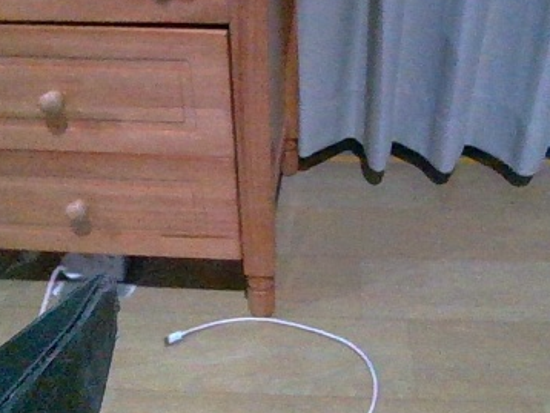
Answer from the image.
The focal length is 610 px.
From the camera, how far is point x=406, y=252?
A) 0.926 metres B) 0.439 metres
A

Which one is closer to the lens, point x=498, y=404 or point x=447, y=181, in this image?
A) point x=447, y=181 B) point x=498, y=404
B

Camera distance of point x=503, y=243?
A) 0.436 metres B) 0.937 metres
B

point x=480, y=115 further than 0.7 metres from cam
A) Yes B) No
A

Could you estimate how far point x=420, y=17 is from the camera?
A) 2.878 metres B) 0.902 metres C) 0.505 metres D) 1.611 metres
B

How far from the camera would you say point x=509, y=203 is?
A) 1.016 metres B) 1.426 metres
A

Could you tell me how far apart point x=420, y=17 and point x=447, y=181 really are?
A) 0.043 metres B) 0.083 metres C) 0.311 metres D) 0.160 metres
C

